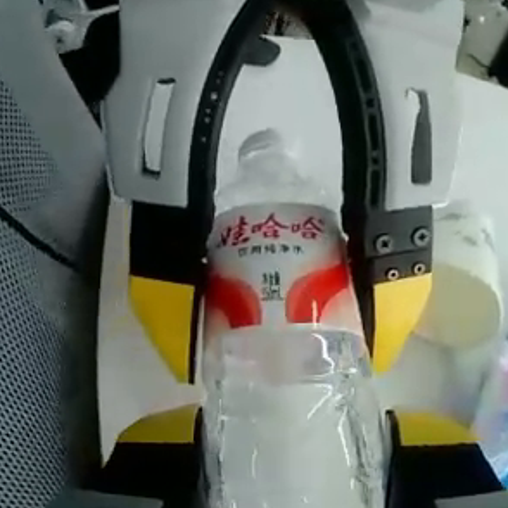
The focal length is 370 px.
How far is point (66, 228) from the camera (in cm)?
19.7
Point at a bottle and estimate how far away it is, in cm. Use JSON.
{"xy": [296, 429], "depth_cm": 8.2}
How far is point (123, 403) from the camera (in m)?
0.16
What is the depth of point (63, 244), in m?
0.19
